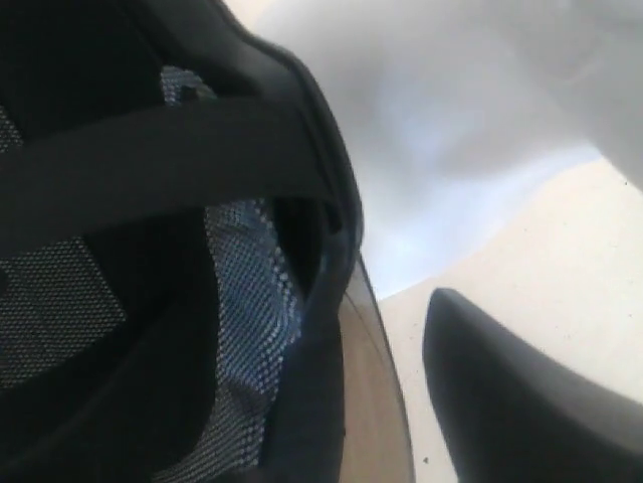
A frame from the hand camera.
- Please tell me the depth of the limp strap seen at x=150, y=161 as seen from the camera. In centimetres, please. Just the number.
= 8
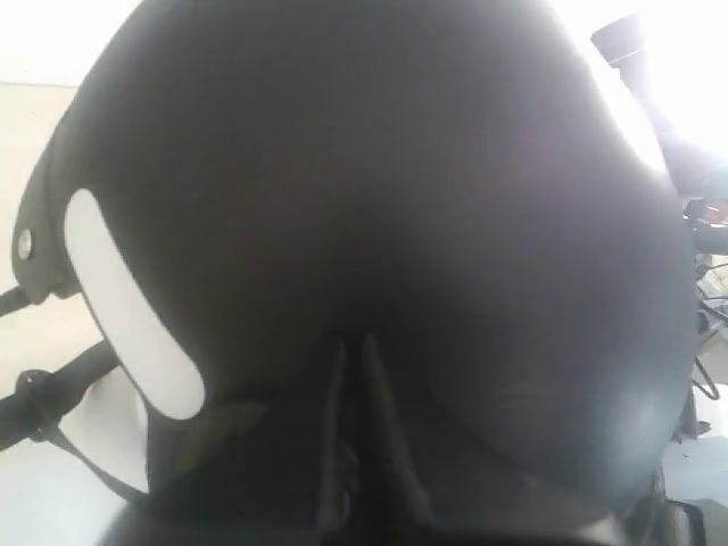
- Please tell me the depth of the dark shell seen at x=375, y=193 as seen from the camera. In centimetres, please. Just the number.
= 13
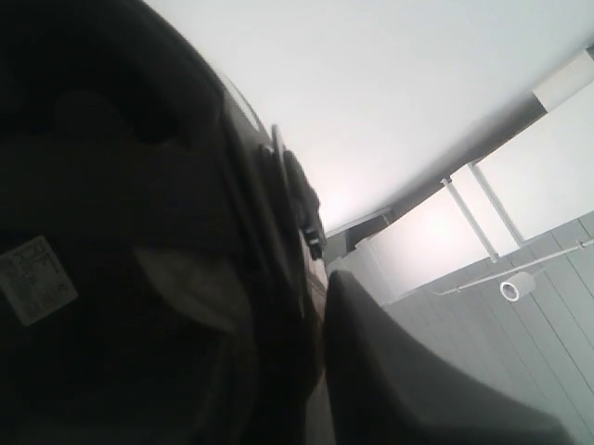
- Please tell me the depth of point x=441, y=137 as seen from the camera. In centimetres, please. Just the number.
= 214
